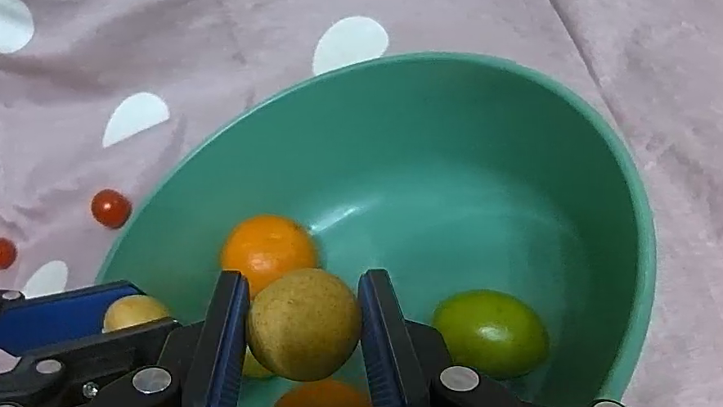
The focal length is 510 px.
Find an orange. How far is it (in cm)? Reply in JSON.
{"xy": [267, 245], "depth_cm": 23.0}
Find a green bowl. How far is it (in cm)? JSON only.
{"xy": [440, 171], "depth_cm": 23.8}
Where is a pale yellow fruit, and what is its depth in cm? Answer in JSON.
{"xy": [304, 323], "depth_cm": 10.5}
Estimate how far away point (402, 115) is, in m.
0.232
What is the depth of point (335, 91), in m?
0.236
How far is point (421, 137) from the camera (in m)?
0.234
